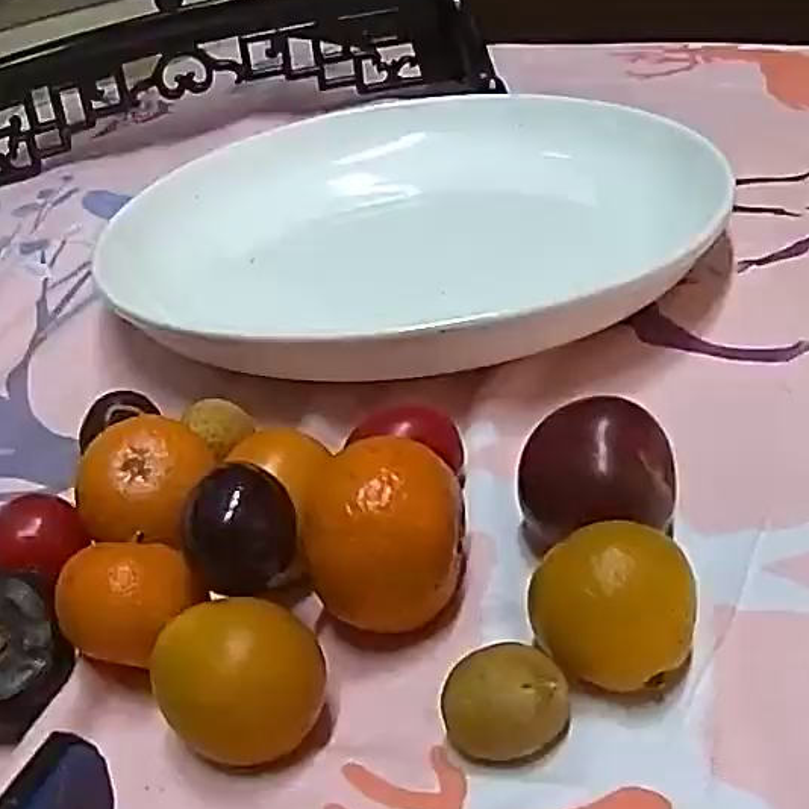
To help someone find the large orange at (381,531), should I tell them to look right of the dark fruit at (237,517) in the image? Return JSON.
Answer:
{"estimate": "yes"}
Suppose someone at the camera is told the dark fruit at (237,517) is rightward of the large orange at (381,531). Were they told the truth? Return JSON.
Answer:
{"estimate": "no"}
